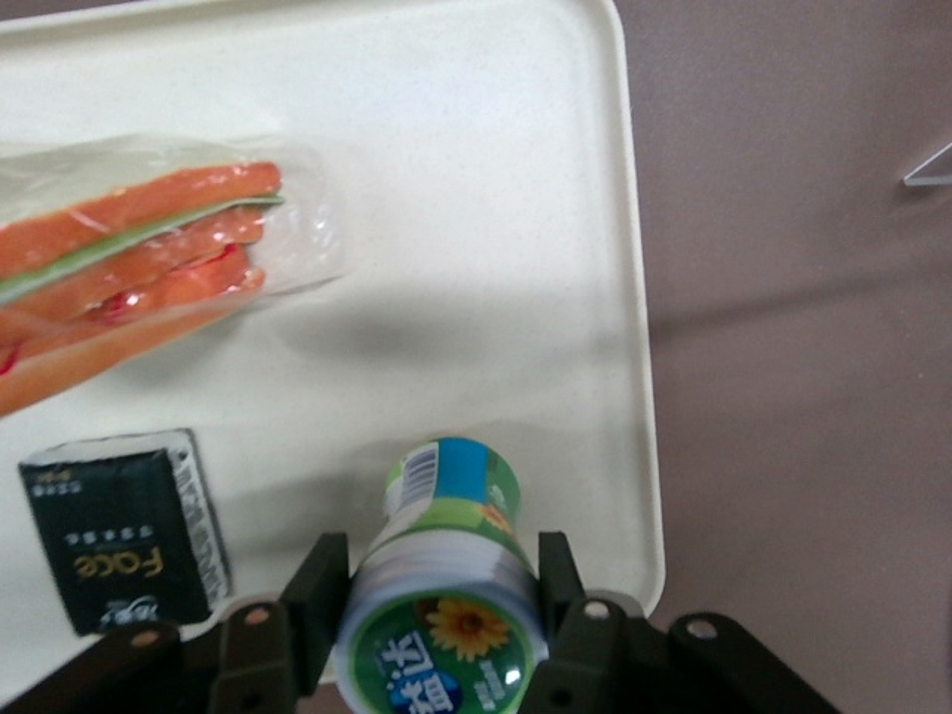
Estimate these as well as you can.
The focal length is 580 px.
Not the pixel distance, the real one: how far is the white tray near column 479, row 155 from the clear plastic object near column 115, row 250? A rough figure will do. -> Approximately 12 cm.
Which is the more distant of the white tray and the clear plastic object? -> The white tray.
